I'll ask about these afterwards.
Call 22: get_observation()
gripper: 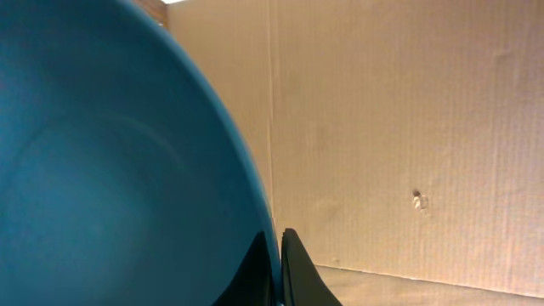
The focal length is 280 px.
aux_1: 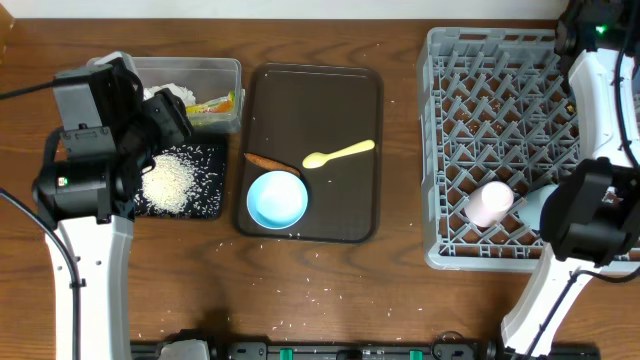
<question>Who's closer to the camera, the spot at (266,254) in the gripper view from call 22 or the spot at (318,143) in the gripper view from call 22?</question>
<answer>It looks like the spot at (266,254) in the gripper view from call 22 is nearer.</answer>
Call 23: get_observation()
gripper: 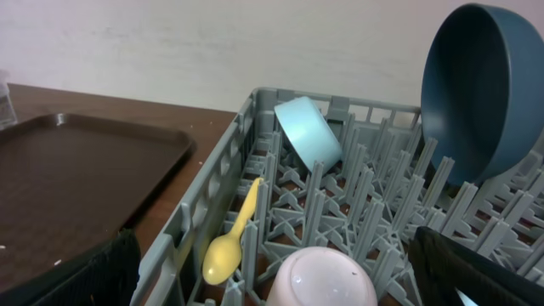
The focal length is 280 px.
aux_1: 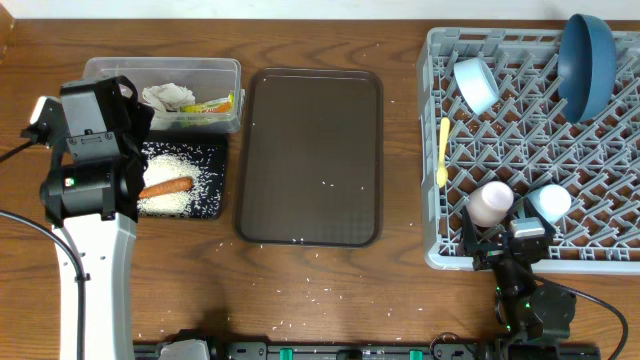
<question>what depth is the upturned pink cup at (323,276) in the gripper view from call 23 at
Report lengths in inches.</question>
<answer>Its depth is about 6.2 inches.</answer>
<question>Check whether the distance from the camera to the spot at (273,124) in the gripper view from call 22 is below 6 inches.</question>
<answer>No.</answer>
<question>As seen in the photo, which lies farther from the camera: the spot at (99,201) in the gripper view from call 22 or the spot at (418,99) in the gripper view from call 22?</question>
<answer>The spot at (418,99) in the gripper view from call 22 is farther.</answer>
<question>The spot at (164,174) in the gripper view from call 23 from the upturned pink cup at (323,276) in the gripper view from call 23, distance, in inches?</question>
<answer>~11.7 inches</answer>
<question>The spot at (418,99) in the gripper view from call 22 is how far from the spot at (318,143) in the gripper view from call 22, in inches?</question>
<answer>roughly 5.2 inches</answer>
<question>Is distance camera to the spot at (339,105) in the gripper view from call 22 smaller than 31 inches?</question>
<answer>Yes.</answer>
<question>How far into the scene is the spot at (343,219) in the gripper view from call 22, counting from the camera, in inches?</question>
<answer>About 14.8 inches.</answer>
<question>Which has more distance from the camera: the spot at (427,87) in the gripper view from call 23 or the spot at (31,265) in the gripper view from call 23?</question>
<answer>The spot at (427,87) in the gripper view from call 23, by depth.</answer>
